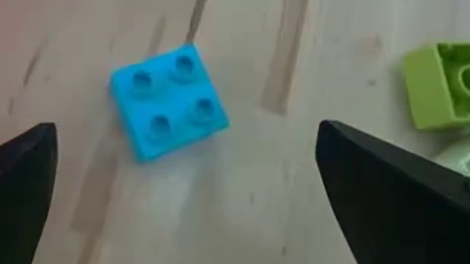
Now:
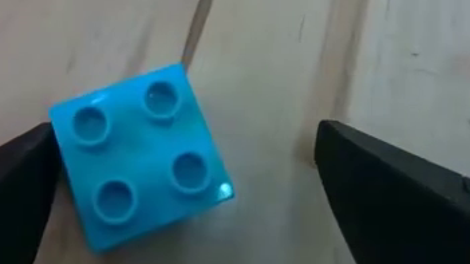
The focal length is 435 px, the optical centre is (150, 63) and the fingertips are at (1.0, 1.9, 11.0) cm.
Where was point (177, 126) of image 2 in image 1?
[193, 83]
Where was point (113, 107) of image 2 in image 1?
[155, 71]
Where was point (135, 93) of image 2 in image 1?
[169, 62]
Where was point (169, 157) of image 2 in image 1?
[191, 101]
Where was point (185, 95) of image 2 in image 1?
[198, 65]
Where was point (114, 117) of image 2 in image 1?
[156, 78]
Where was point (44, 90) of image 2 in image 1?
[96, 64]
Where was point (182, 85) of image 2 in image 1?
[196, 58]
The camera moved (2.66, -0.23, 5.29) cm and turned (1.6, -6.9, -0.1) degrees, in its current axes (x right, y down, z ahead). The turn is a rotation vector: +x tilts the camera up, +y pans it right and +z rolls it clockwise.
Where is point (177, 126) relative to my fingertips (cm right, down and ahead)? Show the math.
Match in image 1: (193, 83)
Lens distortion: small
With the camera's turn undone = (193, 83) rotated by (-1.6, 6.9, 0.1) degrees = (247, 96)
Parallax in x = 247 - 177 = 70 px
Pixels from centre = 247 - 150 = 97 px
Depth = (focal length · move right - pixels from centre · move ahead) / parallax = (435 · 2.66 - 97 · 5.29) / 70 = (1157.1 - 513.13) / 70 = 643.97 / 70 = 9.2 cm
Right of the camera = (x - centre x) · depth / focal length = (177 - 150) · 9.2 / 435 = 0.6 cm
Down from the camera = (y - centre y) · depth / focal length = (126 - 63) · 9.2 / 435 = 1.3 cm
From the fingertips = (right, down, depth) - fingertips = (0.6, 1.3, 9.2) - (1.0, 1.9, 11.0) = (-0.4, -0.6, -1.8) cm
Between the fingers? maybe
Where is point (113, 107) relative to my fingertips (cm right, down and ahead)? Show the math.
Match in image 1: (155, 71)
Lens distortion: small
With the camera's turn undone = (155, 71) rotated by (-1.6, 6.9, 0.1) degrees = (208, 83)
Parallax in x = 208 - 113 = 95 px
Pixels from centre = 208 - 150 = 58 px
Depth = (focal length · move right - pixels from centre · move ahead) / parallax = (435 · 2.66 - 58 · 5.29) / 95 = (1157.1 - 306.82) / 95 = 850.28 / 95 = 9.0 cm
Right of the camera = (x - centre x) · depth / focal length = (113 - 150) · 9.0 / 435 = -0.8 cm
Down from the camera = (y - centre y) · depth / focal length = (107 - 63) · 9.0 / 435 = 0.9 cm
From the fingertips = (right, down, depth) - fingertips = (-0.8, 0.9, 9.0) - (1.0, 1.9, 11.0) = (-1.8, -1.0, -2.0) cm
Between the fingers? maybe
